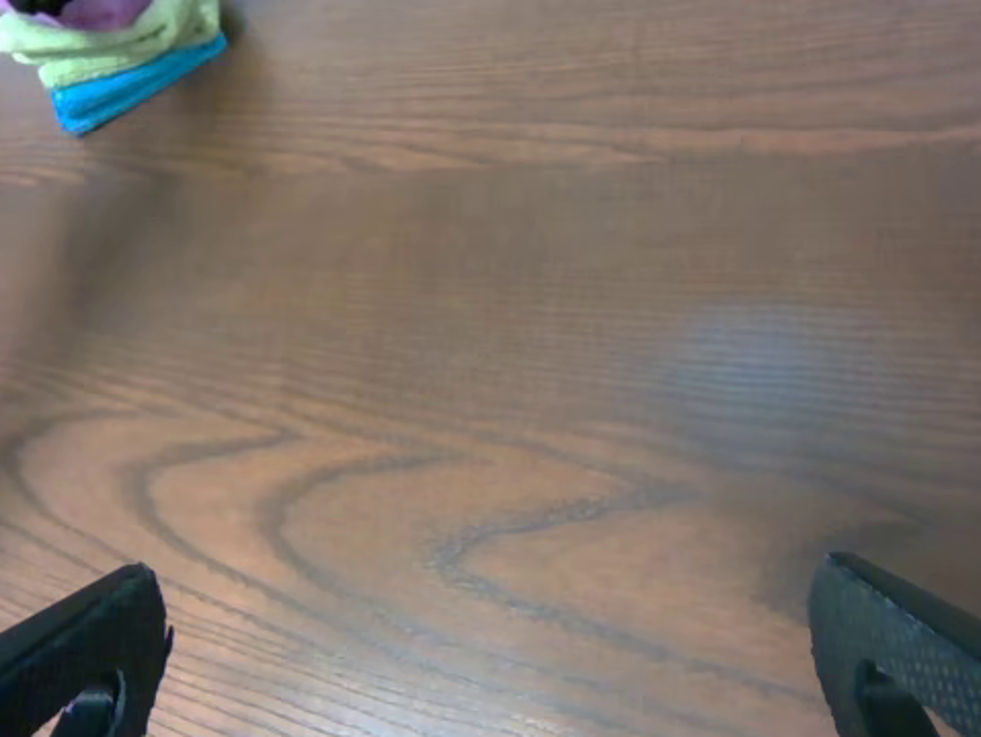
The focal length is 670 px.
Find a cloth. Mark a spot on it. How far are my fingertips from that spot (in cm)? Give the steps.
Where the fingertips would meet: pixel (470, 611), depth ≈ 9.5 cm
Cloth: pixel (74, 54), depth ≈ 50.9 cm
Forward = object depth - fingertip depth = 50.9 - 9.5 = 41.4 cm
Right of the fingertips ≈ -30.7 cm
Down from the fingertips ≈ -27.6 cm
Total distance = √(forward² + right² + down²) = √(41.4² + (-30.7)² + (-27.6)²) = 58.5 cm
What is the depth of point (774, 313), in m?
0.296
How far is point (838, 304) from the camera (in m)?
0.289
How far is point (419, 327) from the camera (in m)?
0.355
